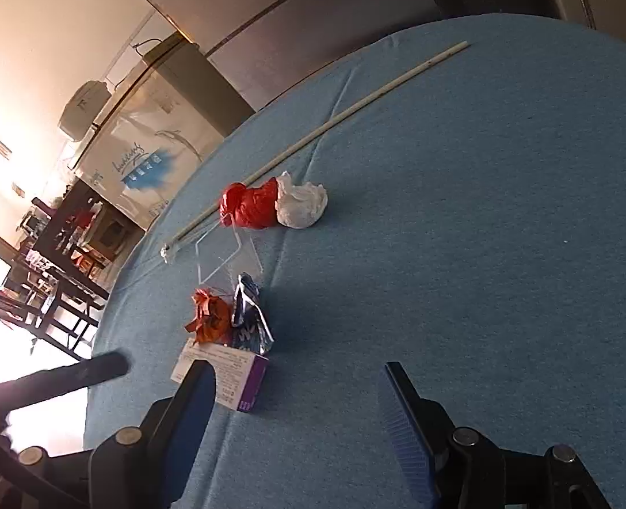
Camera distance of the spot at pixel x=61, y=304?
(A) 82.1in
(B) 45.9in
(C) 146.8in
A
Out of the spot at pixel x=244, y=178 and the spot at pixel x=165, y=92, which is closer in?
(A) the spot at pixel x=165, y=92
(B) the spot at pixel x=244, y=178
B
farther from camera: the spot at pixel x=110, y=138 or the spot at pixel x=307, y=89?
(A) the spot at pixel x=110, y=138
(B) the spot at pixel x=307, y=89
A
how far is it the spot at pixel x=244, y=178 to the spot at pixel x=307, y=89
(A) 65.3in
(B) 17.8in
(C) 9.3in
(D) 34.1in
C
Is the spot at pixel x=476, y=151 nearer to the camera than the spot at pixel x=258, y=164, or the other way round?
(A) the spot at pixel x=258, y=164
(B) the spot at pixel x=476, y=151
B
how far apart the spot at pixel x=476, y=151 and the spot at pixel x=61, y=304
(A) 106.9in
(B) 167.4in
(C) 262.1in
A
